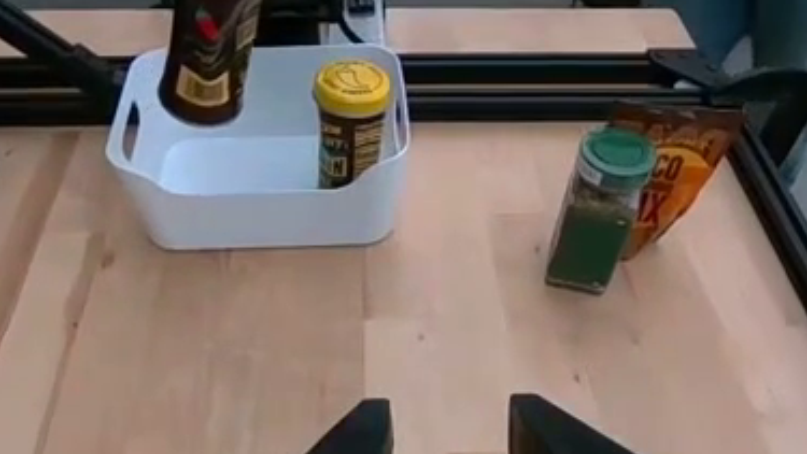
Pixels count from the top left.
Operator: Would it be wrong to deny that the yellow-lidded jar located at (351, 80) is to the right of the green-lidded jar located at (614, 166), from the camera's perspective?
Robot: no
Operator: If a robot used the yellow-lidded jar located at (351, 80)'s position as its estimate of where the packet located at (689, 132) is, which way would that estimate be off in the image, left or right?
Robot: left
Operator: From the camera's view, which way should the gripper move to get away from the green-lidded jar located at (614, 166): left or right?
Robot: left
